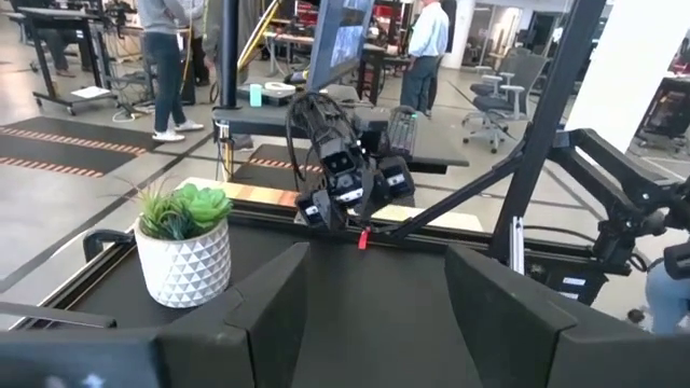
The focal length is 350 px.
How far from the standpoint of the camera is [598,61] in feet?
9.742

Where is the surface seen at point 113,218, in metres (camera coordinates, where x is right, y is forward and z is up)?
(-1.433, 2.117, -0.127)

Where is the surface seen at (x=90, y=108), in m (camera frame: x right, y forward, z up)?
(-2.825, 3.782, 0.977)

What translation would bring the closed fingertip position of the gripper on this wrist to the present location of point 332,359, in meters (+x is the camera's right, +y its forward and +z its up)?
(-0.032, 0.375, -0.206)

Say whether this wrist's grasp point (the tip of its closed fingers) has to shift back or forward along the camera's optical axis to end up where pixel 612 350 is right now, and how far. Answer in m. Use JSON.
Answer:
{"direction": "back", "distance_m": 0.062}

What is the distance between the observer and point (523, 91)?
353.8 centimetres

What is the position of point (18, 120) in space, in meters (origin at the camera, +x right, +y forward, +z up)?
(-3.099, 3.256, 0.729)

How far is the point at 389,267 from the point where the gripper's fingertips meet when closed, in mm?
581

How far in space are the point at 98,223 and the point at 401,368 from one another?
86.59 inches

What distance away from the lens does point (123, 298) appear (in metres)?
0.539

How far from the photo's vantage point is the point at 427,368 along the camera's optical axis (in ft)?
1.603

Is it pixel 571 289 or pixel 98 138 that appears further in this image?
pixel 98 138

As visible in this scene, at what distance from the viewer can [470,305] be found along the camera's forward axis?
0.293 feet

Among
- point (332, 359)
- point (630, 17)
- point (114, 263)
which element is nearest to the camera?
point (332, 359)

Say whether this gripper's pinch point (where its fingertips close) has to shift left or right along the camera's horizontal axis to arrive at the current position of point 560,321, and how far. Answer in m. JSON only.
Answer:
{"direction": "right", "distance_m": 0.027}

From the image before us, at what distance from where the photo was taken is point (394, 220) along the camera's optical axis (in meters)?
0.792

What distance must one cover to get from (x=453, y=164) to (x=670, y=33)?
9.744 ft

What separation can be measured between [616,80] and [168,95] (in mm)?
3936

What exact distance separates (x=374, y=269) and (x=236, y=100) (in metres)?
0.673

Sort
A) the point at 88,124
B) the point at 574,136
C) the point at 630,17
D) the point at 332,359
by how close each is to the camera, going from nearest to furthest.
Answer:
the point at 332,359, the point at 574,136, the point at 630,17, the point at 88,124

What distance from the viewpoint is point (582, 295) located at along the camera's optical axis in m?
0.750

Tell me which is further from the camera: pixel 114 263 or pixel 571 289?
pixel 571 289

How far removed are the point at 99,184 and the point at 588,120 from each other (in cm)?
404.2

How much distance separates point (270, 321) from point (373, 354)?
1.565ft

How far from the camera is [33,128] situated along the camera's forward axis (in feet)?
10.263

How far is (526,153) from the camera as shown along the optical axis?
637 millimetres

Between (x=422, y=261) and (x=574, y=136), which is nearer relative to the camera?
(x=422, y=261)
